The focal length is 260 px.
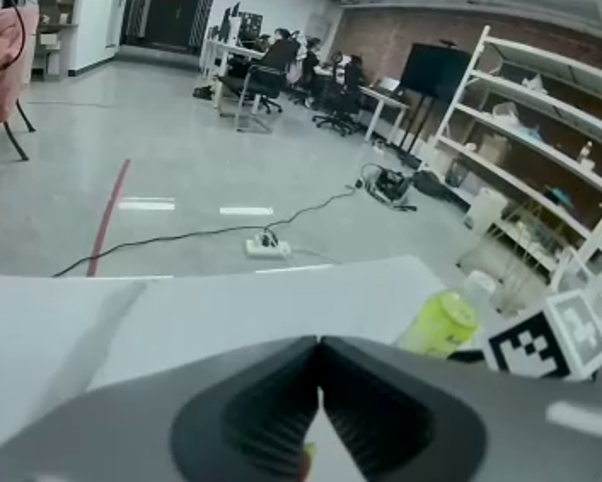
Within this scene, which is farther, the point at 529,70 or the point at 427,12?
the point at 427,12

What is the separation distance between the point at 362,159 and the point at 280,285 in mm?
2668

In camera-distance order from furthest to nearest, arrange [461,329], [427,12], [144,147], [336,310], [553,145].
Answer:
[427,12]
[553,145]
[144,147]
[336,310]
[461,329]

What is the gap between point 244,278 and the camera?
1.419 feet

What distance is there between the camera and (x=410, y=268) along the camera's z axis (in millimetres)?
598

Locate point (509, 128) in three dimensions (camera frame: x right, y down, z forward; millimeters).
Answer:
(2010, -1043, 1893)

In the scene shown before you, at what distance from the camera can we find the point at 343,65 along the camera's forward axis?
3499 millimetres

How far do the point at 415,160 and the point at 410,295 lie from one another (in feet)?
10.780

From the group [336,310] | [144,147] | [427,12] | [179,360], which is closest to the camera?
[179,360]

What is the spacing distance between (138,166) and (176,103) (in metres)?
1.624

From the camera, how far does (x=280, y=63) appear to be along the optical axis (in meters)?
2.108

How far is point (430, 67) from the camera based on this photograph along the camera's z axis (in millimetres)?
2763

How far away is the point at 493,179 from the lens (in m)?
2.470

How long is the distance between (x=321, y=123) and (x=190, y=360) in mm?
3741

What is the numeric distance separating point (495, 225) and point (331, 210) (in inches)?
71.69

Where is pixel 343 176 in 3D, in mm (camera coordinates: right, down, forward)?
(370, -561, 2159)

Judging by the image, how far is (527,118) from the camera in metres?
2.054

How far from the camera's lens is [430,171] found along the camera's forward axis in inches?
113.28

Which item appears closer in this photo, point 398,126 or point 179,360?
point 179,360

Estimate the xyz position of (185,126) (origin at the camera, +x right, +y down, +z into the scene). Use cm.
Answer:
(-102.1, -96.8, 200.1)

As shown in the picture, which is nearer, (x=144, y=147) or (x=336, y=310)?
(x=336, y=310)

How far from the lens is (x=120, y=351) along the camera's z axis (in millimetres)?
276

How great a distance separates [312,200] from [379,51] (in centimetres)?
426.9
